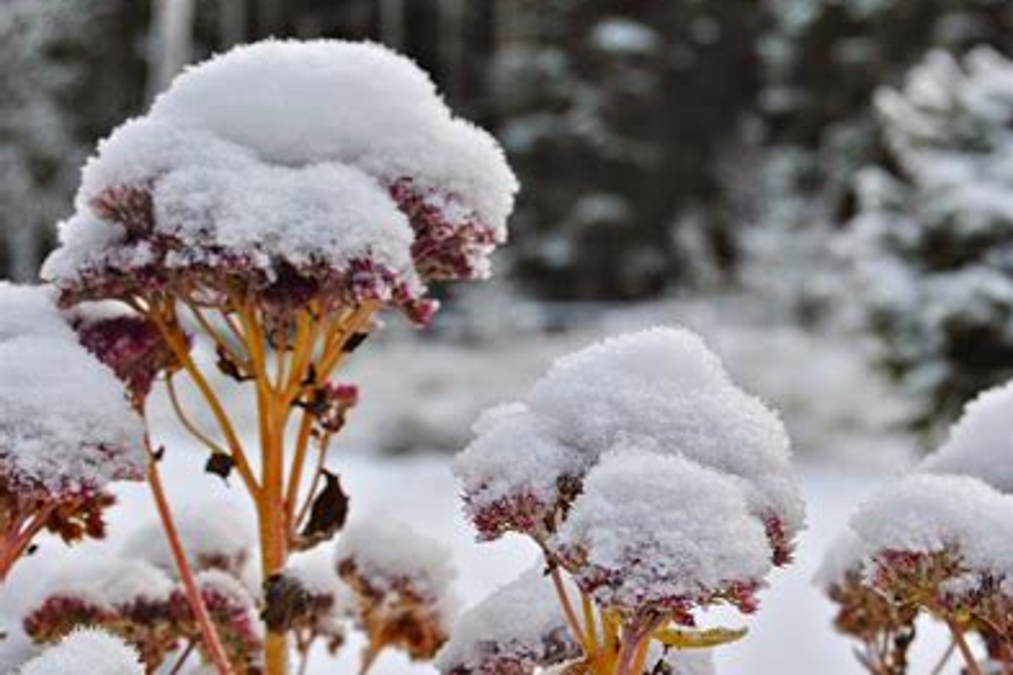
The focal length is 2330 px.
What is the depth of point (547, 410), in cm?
65.3
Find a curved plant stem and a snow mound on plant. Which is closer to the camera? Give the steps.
Curved plant stem: at (197, 598), depth ≈ 70.9 cm
Snow mound on plant: at (663, 534), depth ≈ 58.6 cm
Depths: 58.6 < 70.9
Closer: snow mound on plant
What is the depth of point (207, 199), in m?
0.669
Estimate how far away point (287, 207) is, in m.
0.669
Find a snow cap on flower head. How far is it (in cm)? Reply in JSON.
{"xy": [287, 181], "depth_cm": 68.0}
